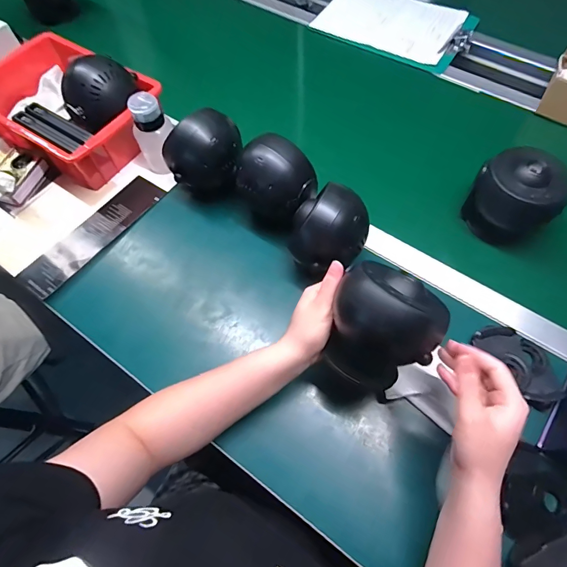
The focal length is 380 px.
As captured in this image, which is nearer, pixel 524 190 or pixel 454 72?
pixel 524 190

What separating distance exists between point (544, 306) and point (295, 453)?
90.3 centimetres

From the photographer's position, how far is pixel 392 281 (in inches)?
14.61

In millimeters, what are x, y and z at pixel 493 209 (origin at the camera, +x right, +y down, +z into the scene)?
(294, -103, 520)

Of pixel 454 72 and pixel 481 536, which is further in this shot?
pixel 454 72

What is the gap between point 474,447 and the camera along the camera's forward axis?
12.87 inches

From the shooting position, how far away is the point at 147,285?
0.55 meters

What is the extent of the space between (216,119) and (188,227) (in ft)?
0.55

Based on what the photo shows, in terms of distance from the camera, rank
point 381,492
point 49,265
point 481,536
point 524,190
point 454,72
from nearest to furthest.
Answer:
point 481,536
point 381,492
point 524,190
point 49,265
point 454,72

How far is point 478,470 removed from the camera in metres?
0.33

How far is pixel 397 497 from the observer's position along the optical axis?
1.393ft

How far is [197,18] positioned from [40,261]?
130.1cm

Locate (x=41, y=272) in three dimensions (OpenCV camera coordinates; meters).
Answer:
(-0.349, -0.016, 0.551)

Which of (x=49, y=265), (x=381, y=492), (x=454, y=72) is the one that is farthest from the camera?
(x=454, y=72)

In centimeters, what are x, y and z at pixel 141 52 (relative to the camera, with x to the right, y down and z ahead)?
(-55.0, -89.5, 147.0)

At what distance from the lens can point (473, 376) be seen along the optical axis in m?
0.33

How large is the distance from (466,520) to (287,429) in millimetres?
209

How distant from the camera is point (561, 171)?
477mm

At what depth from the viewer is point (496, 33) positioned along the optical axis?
1.09 m

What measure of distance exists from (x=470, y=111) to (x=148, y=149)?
620 mm

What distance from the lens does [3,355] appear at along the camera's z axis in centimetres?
63.0

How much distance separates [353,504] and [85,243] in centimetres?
51.5

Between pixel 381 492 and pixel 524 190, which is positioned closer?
pixel 381 492
